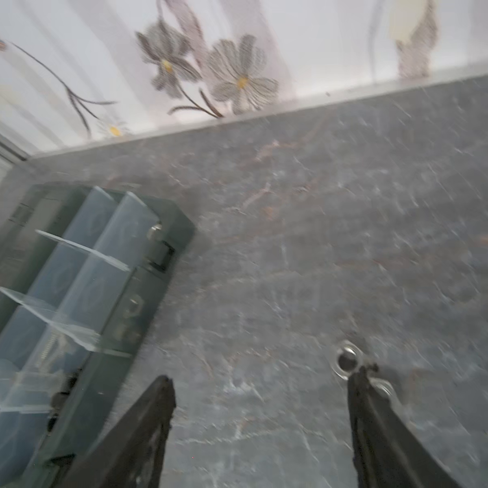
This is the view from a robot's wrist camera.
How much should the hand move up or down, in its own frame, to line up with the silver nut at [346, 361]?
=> Down 9.1 cm
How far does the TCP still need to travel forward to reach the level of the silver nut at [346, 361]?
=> 9.1 cm
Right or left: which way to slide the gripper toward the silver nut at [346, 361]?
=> Right
